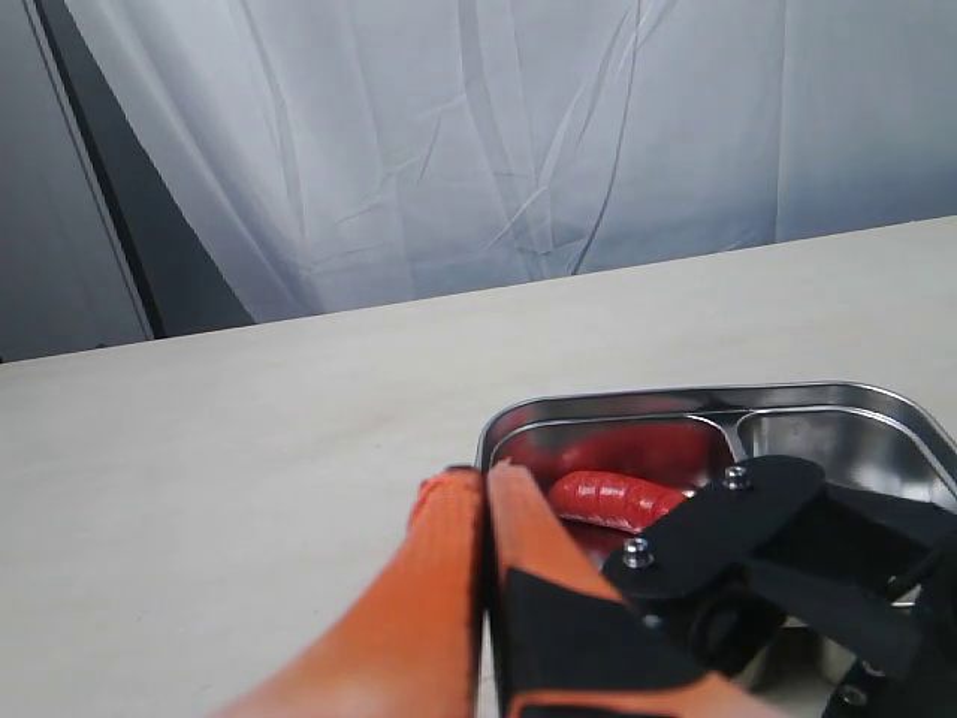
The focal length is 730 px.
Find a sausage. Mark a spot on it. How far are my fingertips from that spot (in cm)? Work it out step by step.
Where the fingertips would meet: at (486, 522), depth: about 12.0 cm
Sausage: at (606, 500), depth: about 39.4 cm
Forward = object depth - fingertip depth = 39.4 - 12.0 = 27.4 cm
Right of the fingertips: about 6.8 cm
Down from the fingertips: about 6.1 cm
Total distance = sqrt(forward^2 + right^2 + down^2) = sqrt(27.4^2 + 6.8^2 + 6.1^2) = 28.9 cm
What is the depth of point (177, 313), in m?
1.105
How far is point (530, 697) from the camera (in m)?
0.061
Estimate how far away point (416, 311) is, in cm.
68.7
